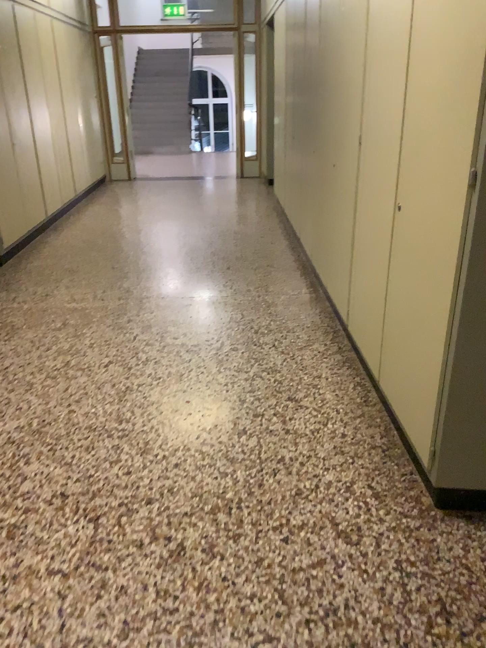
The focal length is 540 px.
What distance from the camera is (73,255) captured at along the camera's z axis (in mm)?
4957

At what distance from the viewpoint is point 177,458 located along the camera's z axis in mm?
2227

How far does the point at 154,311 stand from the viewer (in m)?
3.72

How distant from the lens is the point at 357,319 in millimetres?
2863

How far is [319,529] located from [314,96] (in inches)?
121

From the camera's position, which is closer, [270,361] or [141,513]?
[141,513]

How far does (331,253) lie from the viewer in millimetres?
3389

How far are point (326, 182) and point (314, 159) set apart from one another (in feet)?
1.72

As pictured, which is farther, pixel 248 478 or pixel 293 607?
pixel 248 478

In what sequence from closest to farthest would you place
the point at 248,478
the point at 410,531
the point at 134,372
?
the point at 410,531 < the point at 248,478 < the point at 134,372

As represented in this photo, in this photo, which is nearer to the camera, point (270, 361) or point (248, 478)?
point (248, 478)

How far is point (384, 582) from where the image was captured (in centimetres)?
164

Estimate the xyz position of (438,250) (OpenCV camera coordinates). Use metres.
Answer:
(0.62, -0.21, 1.71)

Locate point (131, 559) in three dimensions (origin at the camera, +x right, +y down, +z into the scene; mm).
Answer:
(-357, 786, 1740)

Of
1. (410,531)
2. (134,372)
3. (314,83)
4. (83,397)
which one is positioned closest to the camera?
(410,531)

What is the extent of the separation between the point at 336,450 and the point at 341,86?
1974 millimetres

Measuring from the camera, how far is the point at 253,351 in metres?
3.12

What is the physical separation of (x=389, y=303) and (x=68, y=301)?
2537 mm

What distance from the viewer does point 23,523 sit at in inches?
74.6

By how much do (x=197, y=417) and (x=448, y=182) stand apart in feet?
4.93

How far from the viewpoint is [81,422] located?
8.14 ft

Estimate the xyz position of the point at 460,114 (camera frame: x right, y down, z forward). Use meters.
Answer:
(0.61, -0.57, 1.50)

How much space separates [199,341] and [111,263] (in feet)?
5.97
